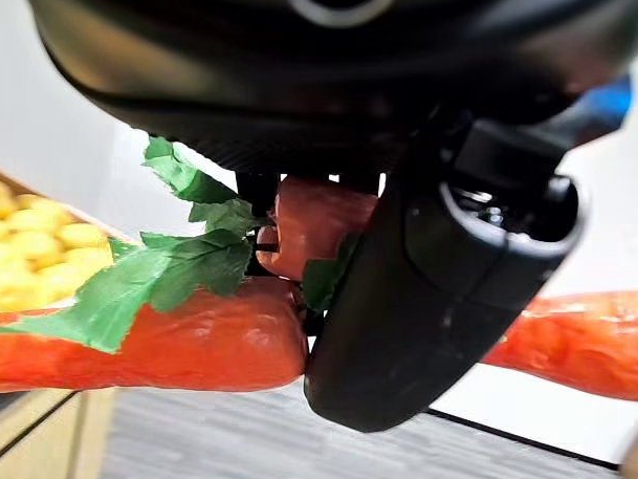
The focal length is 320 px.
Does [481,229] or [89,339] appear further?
[89,339]

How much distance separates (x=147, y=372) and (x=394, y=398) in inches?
2.80

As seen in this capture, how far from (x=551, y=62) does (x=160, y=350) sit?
10.5 cm

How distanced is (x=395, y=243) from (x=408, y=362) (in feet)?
0.090

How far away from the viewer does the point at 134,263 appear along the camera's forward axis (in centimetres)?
9.0

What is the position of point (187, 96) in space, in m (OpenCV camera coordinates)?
(-0.020, -0.021, 0.049)

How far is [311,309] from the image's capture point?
0.084 m

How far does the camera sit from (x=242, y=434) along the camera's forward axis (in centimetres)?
106.6

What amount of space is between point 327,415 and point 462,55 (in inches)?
3.36

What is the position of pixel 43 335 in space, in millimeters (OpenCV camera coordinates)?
(-76, 27, 90)

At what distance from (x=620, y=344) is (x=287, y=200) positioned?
12.2 cm

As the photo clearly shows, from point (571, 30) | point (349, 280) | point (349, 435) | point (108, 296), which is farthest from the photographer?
point (349, 435)

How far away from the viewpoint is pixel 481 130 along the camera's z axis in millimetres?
46

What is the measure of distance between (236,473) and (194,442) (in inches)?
6.47

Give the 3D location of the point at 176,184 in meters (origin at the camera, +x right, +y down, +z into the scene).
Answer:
(-0.047, -0.018, 0.109)

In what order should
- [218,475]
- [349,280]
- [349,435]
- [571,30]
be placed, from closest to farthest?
[571,30], [349,280], [218,475], [349,435]

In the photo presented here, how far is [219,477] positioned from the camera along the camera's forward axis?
0.893m

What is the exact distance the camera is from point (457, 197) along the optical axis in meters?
0.048

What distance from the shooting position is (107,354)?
0.093 meters

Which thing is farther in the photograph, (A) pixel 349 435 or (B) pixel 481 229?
(A) pixel 349 435

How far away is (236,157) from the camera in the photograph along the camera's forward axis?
0.069 m

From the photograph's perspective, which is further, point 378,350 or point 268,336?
point 268,336

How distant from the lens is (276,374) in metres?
0.087
